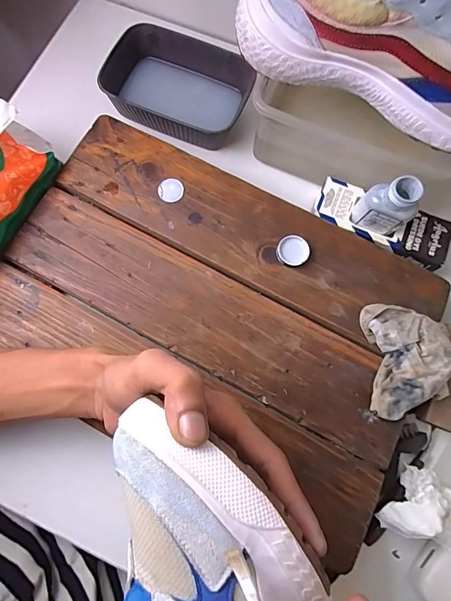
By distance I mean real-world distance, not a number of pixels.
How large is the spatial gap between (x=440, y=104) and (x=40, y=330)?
0.404 metres

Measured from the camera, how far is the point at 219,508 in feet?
0.628

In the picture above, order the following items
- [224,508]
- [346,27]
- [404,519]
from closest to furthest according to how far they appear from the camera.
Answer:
[224,508] → [346,27] → [404,519]

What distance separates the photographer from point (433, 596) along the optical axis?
13.95 inches

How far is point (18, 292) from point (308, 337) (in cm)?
28.6

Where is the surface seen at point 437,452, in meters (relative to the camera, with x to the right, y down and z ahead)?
(0.206, 0.146, 0.398)

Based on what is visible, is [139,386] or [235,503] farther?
[139,386]

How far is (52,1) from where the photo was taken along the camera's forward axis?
0.592m

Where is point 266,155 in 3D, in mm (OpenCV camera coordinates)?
(48, -172, 436)

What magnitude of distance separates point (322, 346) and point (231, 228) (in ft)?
0.477

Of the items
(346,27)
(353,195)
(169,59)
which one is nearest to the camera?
(346,27)

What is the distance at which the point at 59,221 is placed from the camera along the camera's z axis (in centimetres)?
37.5

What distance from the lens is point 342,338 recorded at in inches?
14.59

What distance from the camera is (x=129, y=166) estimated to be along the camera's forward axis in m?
0.387

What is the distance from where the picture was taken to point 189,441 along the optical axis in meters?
0.190

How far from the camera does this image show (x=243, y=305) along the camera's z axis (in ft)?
1.217

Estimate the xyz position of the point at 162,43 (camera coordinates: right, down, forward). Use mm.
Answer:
(-77, -315, 431)

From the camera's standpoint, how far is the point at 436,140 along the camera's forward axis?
1.090ft

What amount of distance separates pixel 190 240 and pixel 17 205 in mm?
175

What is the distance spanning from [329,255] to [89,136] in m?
0.290

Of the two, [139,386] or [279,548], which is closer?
[279,548]

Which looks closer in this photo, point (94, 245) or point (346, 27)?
point (346, 27)

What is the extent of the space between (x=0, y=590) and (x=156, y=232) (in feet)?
1.171
